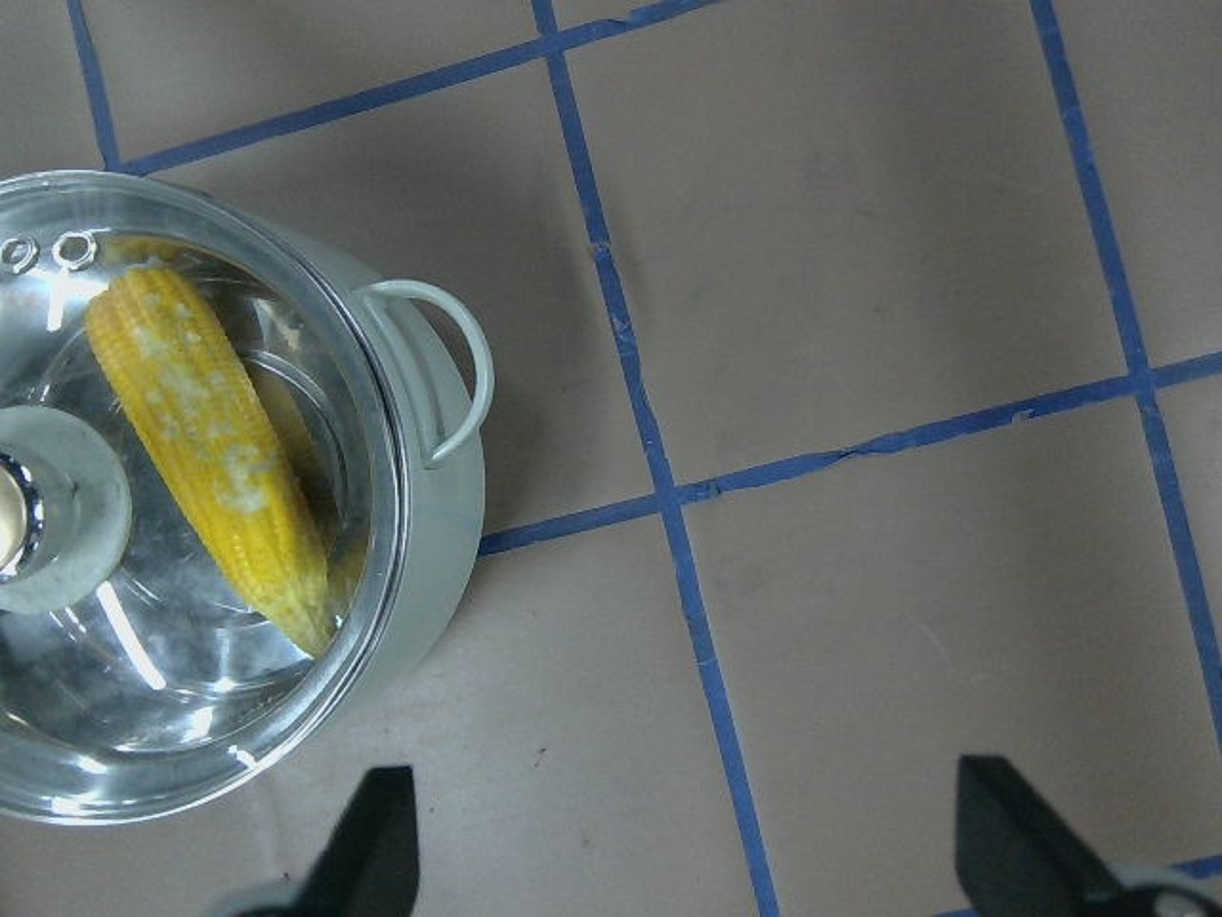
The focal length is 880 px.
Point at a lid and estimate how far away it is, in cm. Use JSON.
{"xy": [149, 686], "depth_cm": 39.8}
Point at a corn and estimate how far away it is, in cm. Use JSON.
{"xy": [167, 358], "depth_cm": 37.0}
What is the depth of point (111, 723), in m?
0.37
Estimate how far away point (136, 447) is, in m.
0.42
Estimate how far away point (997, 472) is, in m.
0.43
